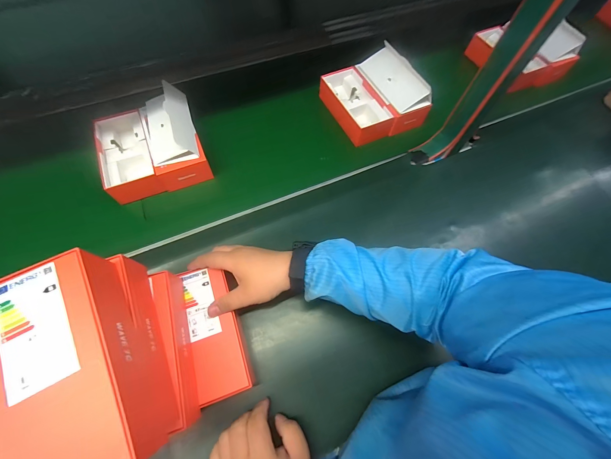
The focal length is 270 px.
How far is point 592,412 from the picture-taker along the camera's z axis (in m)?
0.141

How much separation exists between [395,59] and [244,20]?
0.852 m

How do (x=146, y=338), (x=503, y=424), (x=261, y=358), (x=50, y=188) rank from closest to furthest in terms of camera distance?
1. (x=503, y=424)
2. (x=146, y=338)
3. (x=261, y=358)
4. (x=50, y=188)

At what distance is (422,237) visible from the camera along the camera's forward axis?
526mm

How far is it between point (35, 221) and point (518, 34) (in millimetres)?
1391

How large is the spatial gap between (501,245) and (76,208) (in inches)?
50.90

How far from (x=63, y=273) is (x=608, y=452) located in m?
0.377

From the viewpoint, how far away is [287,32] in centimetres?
118.3

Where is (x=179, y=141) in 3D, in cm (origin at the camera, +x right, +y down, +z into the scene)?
(-21.6, -15.1, 46.6)

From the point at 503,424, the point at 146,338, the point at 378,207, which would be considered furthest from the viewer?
the point at 378,207

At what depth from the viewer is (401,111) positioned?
0.561 meters

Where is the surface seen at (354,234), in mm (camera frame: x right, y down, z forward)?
(97, 10, 529)

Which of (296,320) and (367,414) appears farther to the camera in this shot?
(296,320)

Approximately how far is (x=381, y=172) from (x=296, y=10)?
3.326ft

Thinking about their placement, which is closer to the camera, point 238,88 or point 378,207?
point 378,207

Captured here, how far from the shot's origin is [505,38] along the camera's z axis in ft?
1.292

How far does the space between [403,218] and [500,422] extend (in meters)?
0.403

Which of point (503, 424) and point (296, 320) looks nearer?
point (503, 424)

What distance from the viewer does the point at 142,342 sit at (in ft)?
0.919

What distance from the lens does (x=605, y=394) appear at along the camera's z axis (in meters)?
0.143

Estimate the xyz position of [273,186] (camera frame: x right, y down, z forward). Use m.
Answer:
(-0.073, -0.097, 0.611)

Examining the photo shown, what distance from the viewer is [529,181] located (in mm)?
572

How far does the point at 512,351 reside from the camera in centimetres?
21.1
